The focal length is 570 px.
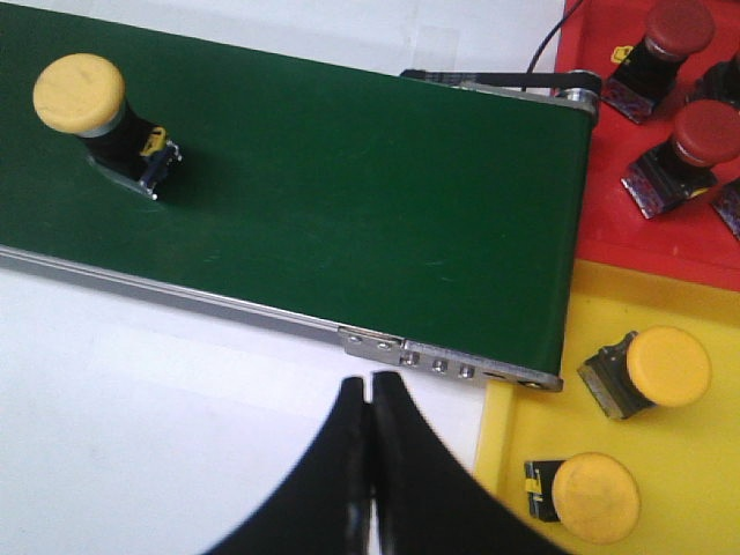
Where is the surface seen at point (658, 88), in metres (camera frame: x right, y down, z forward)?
(0.184, -0.111, 0.361)

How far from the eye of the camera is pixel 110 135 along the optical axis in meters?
0.266

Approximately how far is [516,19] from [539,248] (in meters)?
0.217

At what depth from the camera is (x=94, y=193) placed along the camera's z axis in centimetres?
31.4

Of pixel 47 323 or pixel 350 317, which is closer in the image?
pixel 350 317

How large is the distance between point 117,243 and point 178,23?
0.216m

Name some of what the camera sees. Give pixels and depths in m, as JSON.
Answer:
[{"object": "yellow tray", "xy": [694, 464], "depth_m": 0.325}, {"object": "red tray", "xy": [705, 231], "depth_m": 0.365}]

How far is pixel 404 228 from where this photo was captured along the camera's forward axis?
30.2 cm

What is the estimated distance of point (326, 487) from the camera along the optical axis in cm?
7.4

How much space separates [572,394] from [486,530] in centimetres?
30.1

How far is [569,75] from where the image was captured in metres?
0.328

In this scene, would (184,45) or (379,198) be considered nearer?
(379,198)

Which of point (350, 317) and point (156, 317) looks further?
point (156, 317)

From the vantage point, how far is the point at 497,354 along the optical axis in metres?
0.281

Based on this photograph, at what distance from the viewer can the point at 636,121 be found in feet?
1.276

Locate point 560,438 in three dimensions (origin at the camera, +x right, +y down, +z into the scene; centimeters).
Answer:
(11.3, 10.1, 33.3)

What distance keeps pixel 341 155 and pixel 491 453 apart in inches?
7.12

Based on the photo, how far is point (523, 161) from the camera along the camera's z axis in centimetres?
31.2
